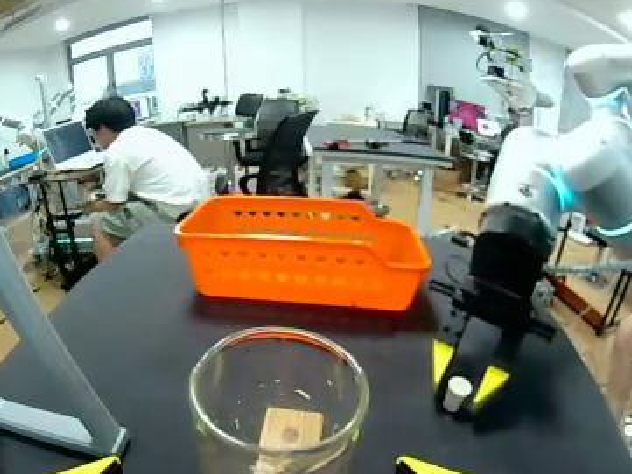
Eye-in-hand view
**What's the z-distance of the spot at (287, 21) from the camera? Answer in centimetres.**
Around 447 centimetres.

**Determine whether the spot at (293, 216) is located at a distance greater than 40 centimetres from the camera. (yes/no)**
Yes.

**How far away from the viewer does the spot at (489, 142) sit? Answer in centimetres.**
Around 424 centimetres.

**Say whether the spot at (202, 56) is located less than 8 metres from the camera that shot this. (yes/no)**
Yes.

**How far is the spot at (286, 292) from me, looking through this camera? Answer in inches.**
Around 17 inches.

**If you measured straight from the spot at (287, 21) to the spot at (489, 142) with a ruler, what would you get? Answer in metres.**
Around 2.97 metres.

